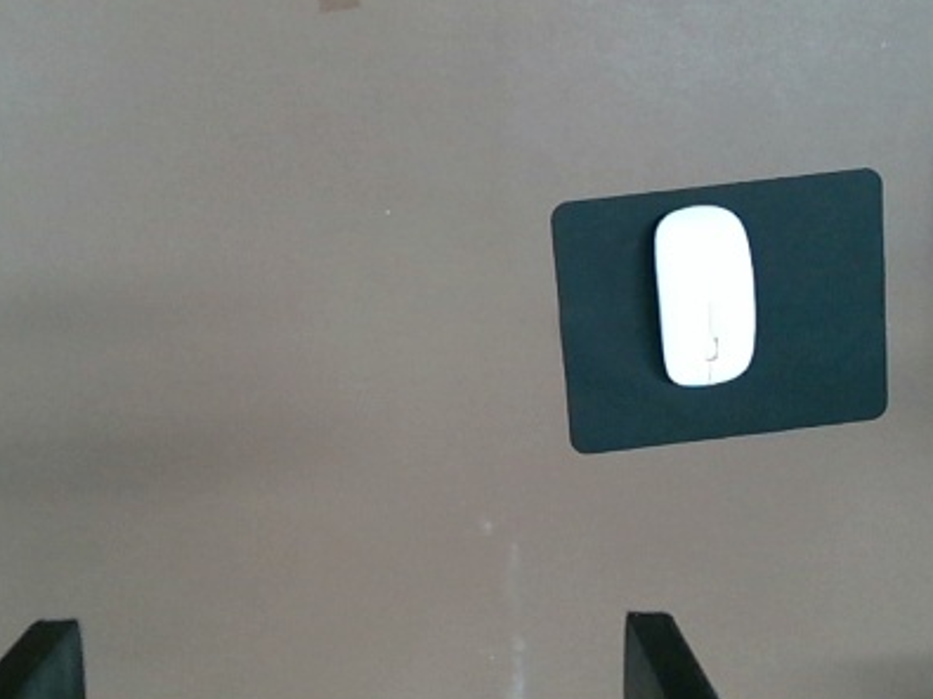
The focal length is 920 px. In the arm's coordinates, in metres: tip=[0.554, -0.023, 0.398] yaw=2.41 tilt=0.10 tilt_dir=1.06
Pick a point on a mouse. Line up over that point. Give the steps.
Mouse: at (705, 270)
Going straight down, the gripper lands at: (385, 269)
Gap right in the image ≈ 0.195 m
Gap up in the image ≈ -0.004 m
Image right, in the arm's axes = (cos(yaw), sin(yaw)) = (cos(2.41), sin(2.41)) = (-0.744, 0.668)
Image up, in the arm's axes = (-sin(yaw), cos(yaw)) = (-0.668, -0.744)
Move = gap right × image right + gap up × image up = 0.195 × (-0.744, 0.668) + (-0.004) × (-0.668, -0.744) = (-0.142, 0.133) m
New position = tip + move = (0.554, -0.023) + (-0.142, 0.133) = (0.412, 0.110) m
Distance to move = √((-0.142)² + 0.133²) = 0.195 m
Already lined up (within 0.02 m)? 0.195 ≥ 0.02, so no
